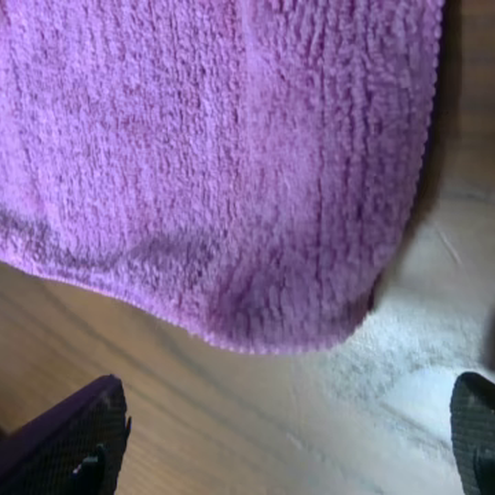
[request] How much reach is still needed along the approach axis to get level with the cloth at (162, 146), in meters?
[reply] 0.071 m
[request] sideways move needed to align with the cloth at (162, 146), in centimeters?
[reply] left 3.8 cm
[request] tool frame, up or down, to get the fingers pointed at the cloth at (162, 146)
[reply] up
